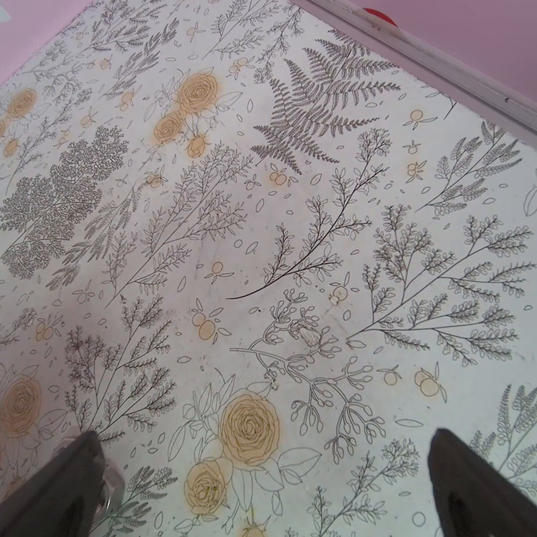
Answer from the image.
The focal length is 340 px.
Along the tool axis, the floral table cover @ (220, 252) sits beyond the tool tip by 16.6 centimeters.
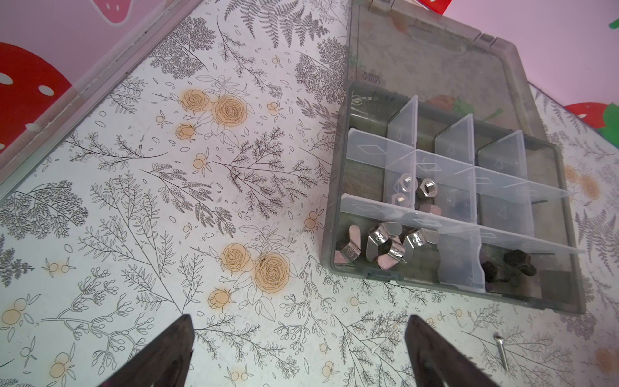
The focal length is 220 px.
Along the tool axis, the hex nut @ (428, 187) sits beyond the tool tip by 19.0 centimeters.
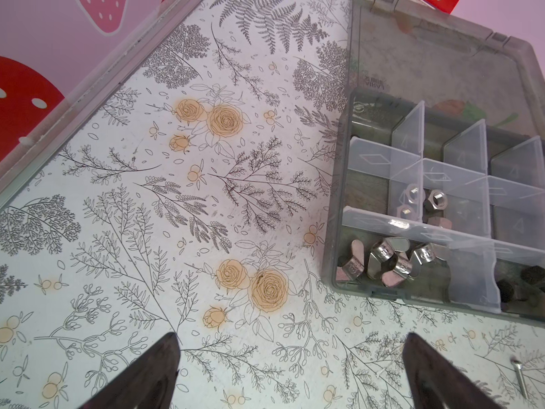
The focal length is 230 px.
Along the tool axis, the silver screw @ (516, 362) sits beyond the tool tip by 9.1 centimeters.
